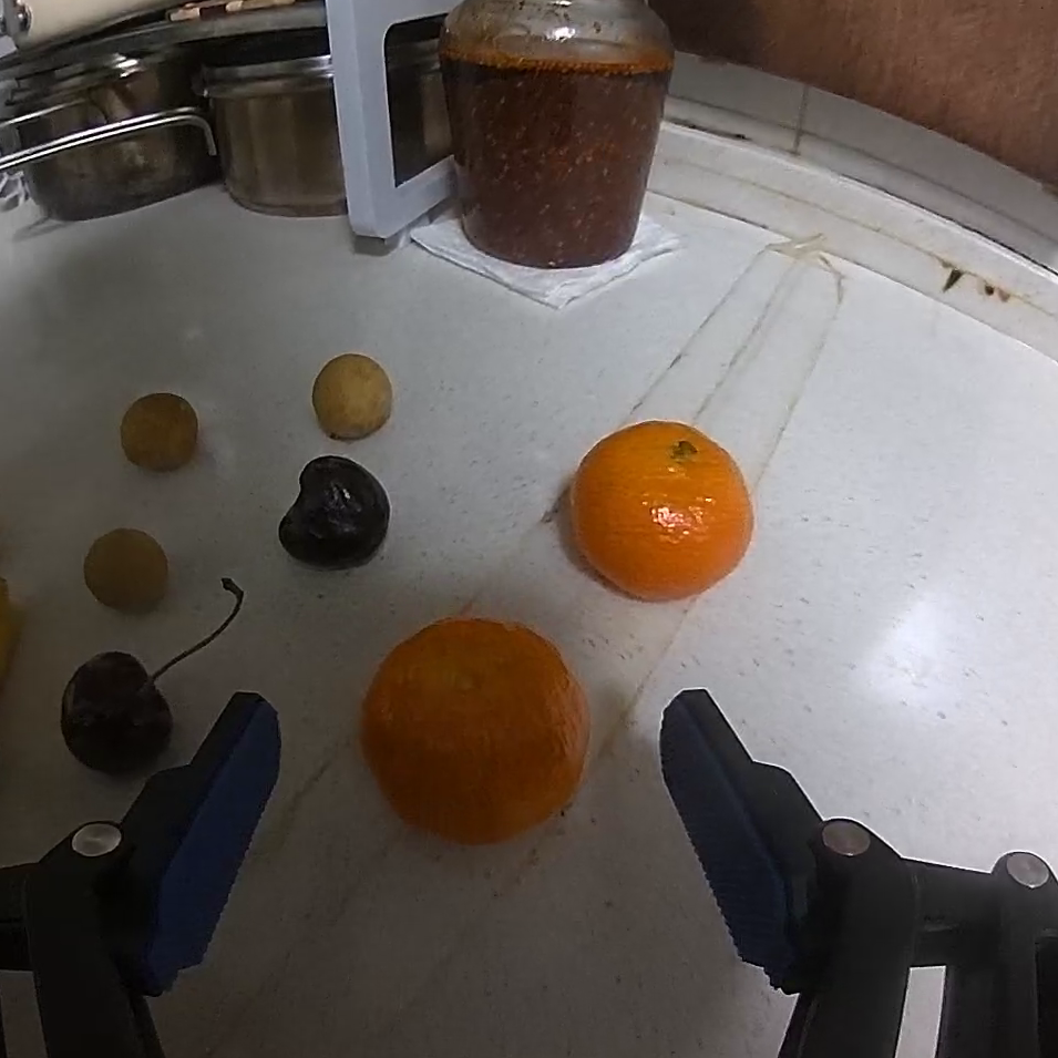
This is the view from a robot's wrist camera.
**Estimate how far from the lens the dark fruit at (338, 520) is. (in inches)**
7.0

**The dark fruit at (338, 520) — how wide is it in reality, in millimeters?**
26

